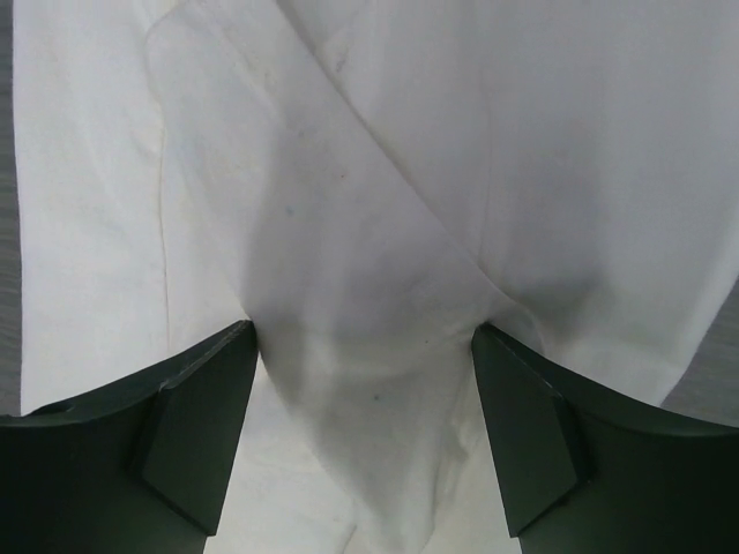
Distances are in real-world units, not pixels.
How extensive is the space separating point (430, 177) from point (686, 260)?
76 millimetres

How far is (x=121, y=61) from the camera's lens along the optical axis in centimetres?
15.5

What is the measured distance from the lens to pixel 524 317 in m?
0.139

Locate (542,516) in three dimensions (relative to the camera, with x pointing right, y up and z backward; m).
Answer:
(0.034, -0.048, -0.090)

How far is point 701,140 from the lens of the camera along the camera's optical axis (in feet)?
0.391

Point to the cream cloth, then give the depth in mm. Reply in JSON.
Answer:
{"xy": [370, 254], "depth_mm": 140}

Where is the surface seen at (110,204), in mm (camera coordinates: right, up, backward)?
(-103, 28, -177)

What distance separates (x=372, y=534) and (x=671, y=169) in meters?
0.160

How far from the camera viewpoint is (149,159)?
6.37 inches

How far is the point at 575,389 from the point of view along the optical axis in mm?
87

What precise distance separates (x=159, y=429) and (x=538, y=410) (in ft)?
0.239

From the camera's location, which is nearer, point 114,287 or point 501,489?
point 501,489

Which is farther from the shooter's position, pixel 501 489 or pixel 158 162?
pixel 158 162

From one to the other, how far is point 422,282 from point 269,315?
0.180 ft

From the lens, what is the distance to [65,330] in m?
0.204

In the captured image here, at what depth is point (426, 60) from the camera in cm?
12.8

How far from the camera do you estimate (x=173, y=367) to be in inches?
3.88
